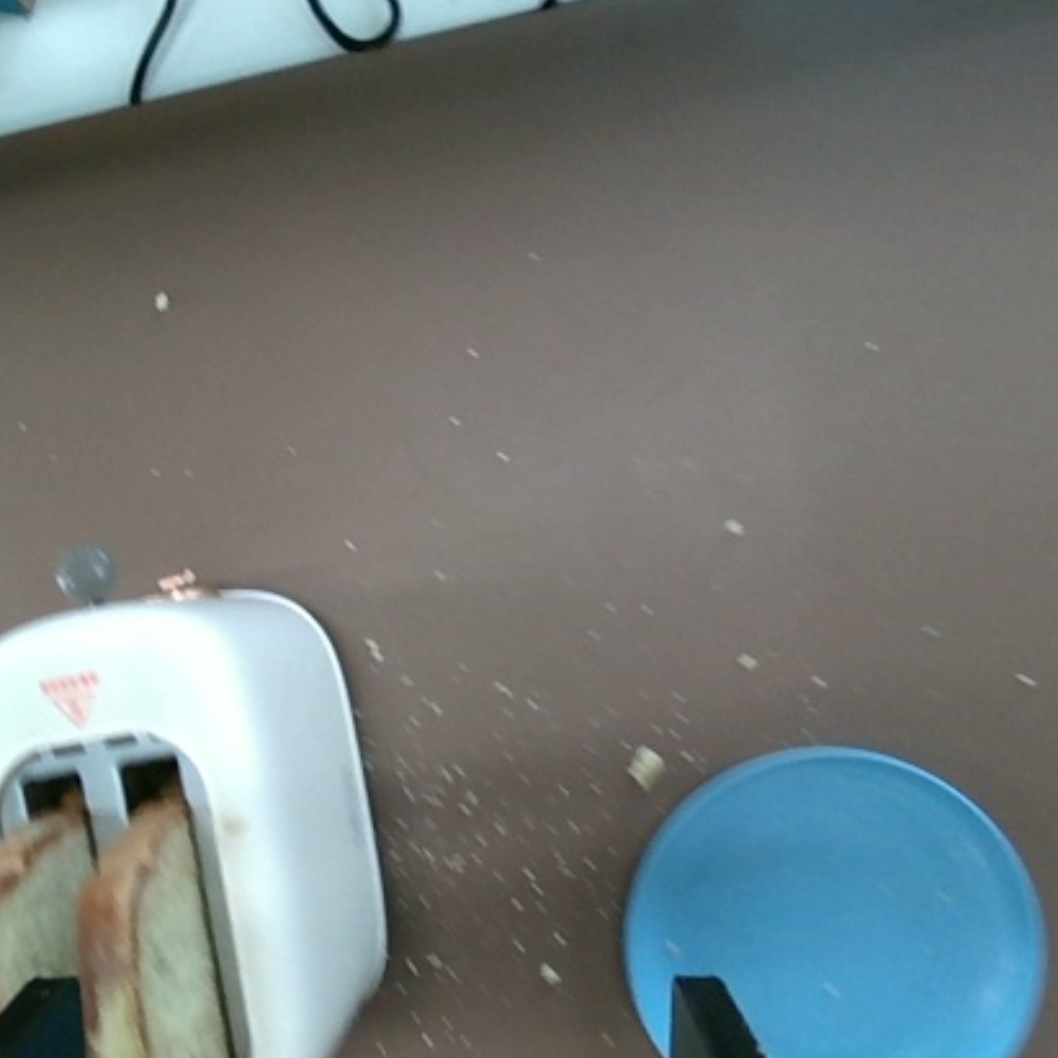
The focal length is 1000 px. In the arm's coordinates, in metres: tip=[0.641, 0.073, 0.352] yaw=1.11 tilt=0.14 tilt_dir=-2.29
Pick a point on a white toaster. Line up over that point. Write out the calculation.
White toaster: at (191, 686)
Going straight down, the gripper lands at: (522, 702)
Error right in the picture ≈ -0.115 m
Error up in the picture ≈ 0.028 m
Picture right, in the arm's axes = (cos(yaw), sin(yaw)) = (cos(1.11), sin(1.11)) = (0.445, 0.896)
Picture up, in the arm's axes = (-sin(yaw), cos(yaw)) = (-0.896, 0.445)
Move = error right × picture right + error up × picture up = -0.115 × (0.445, 0.896) + 0.028 × (-0.896, 0.445) = (-0.076, -0.091) m
Goal = tip + move = (0.641, 0.073) + (-0.076, -0.091) = (0.565, -0.018) m
Length of the move = √((-0.076)² + (-0.091)²) = 0.119 m
Lined up already (within 0.02 m)? 0.119 ≥ 0.02, so no
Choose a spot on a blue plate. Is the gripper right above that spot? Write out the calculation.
Blue plate: at (861, 907)
Going straight down, the gripper lands at: (522, 702)
Error right in the picture ≈ 0.170 m
Error up in the picture ≈ -0.103 m
Picture right, in the arm's axes = (cos(yaw), sin(yaw)) = (cos(1.11), sin(1.11)) = (0.445, 0.896)
Picture up, in the arm's axes = (-sin(yaw), cos(yaw)) = (-0.896, 0.445)
Move = error right × picture right + error up × picture up = 0.170 × (0.445, 0.896) + (-0.103) × (-0.896, 0.445) = (0.168, 0.106) m
Goal = tip + move = (0.641, 0.073) + (0.168, 0.106) = (0.809, 0.179) m
Length of the move = √(0.168² + 0.106²) = 0.199 m
Lined up (within 0.02 m)? 0.199 ≥ 0.02, so no
